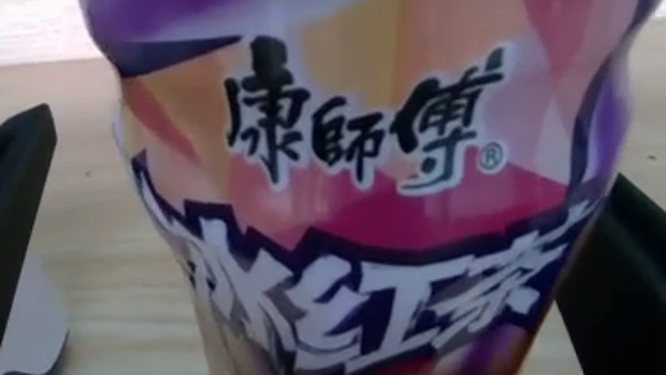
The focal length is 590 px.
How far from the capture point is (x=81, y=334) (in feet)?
0.71

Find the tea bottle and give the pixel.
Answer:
[384,182]

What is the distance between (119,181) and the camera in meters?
0.30

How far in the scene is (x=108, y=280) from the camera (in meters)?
0.24

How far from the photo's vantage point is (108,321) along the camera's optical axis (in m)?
0.22

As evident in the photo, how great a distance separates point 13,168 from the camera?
0.310 feet

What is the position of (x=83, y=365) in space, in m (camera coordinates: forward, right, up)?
(0.206, -0.091, -0.065)

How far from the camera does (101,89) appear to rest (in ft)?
1.25

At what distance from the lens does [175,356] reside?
8.28 inches

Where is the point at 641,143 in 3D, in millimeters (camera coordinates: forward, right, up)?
(312, 148, 22)

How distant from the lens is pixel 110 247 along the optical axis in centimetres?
25.4

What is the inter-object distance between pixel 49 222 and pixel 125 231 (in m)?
0.04
